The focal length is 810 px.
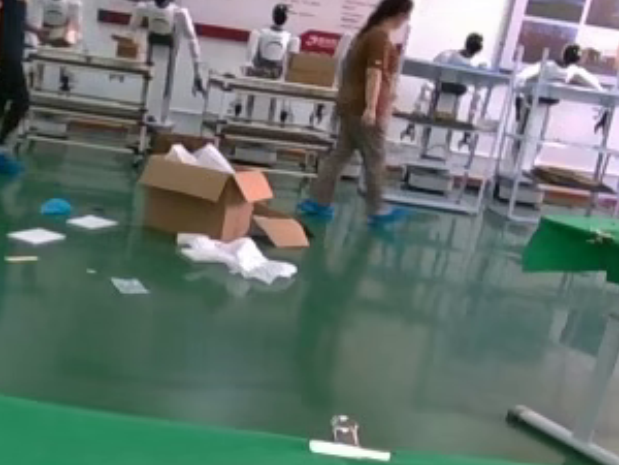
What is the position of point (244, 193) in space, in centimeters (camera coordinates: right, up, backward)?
(-36.3, 21.1, -449.1)

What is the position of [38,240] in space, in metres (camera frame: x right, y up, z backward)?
(-1.376, -0.035, -3.988)

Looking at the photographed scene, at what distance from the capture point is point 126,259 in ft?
13.216

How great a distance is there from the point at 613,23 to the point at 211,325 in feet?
16.559

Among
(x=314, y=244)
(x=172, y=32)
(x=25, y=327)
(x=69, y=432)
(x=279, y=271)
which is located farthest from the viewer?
(x=172, y=32)

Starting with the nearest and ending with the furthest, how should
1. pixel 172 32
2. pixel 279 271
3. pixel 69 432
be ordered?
pixel 69 432, pixel 279 271, pixel 172 32

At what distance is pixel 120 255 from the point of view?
4.049 m

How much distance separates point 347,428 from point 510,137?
21.724 ft

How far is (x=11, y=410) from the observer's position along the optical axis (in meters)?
0.690

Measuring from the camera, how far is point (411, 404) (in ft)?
9.939

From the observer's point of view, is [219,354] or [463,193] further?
[463,193]

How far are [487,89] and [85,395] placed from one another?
5346mm

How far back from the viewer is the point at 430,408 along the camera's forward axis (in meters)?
3.021

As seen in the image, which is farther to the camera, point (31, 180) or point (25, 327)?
point (31, 180)

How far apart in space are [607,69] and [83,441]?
7104 millimetres

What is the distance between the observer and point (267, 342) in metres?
3.307

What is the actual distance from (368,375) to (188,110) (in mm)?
4299

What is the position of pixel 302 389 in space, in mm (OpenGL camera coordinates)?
(-28, -569, -2944)

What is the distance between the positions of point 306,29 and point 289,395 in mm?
4799

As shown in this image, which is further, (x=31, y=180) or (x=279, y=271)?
(x=31, y=180)

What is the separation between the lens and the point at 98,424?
70.1 centimetres

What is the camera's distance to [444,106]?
719.6 centimetres

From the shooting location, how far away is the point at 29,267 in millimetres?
3584
